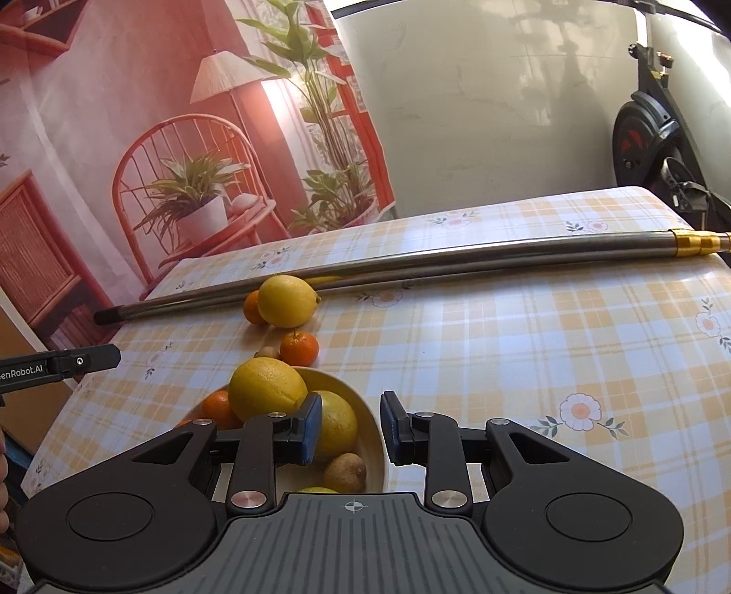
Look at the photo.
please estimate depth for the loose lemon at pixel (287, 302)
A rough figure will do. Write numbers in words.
thirty-three centimetres
